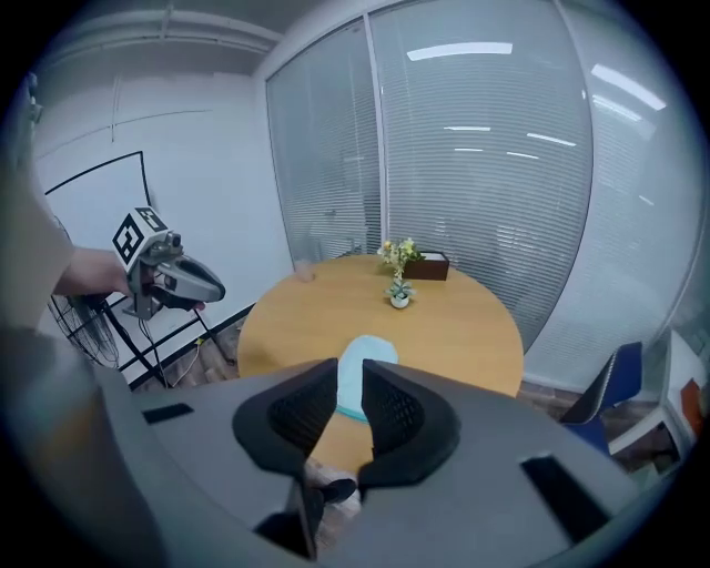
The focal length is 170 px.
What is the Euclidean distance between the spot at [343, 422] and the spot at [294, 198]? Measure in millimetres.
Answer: Approximately 1573mm.
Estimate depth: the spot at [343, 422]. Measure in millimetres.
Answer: Close to 279mm.
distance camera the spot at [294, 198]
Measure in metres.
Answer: Close to 1.364m.
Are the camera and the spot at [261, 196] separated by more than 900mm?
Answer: Yes
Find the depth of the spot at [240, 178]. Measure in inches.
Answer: About 48.5in.
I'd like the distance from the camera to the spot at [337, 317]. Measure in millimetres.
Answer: Its depth is about 565mm.
